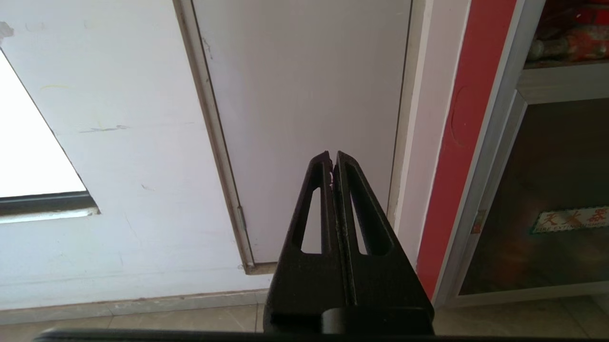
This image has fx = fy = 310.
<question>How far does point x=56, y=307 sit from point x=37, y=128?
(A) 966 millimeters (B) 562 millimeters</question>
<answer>A</answer>
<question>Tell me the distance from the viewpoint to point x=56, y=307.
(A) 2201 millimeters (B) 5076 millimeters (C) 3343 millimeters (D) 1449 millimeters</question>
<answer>D</answer>
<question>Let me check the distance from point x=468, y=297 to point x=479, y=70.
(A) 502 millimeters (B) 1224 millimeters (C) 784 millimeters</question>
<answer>C</answer>
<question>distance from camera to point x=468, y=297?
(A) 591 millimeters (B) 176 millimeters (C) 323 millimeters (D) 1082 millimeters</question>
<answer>D</answer>
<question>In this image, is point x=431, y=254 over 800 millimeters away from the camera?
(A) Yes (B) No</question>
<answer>A</answer>
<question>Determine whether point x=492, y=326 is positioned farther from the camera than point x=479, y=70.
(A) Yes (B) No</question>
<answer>A</answer>
